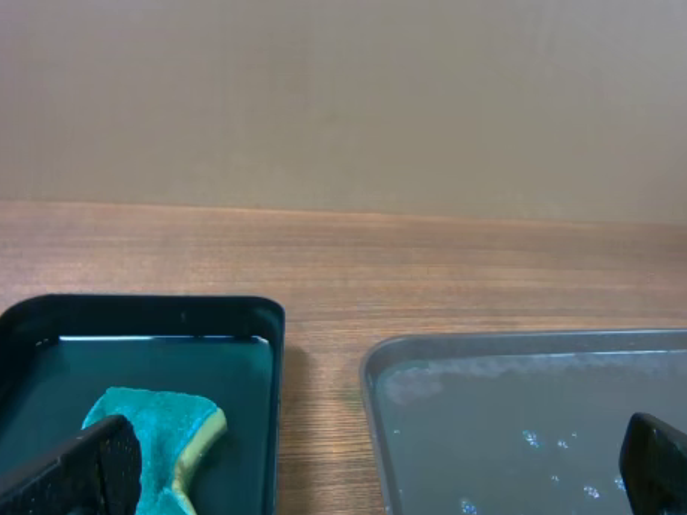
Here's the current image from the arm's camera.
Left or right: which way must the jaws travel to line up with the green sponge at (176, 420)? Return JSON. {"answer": "left"}
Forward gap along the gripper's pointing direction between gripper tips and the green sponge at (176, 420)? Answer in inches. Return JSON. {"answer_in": 5.3}
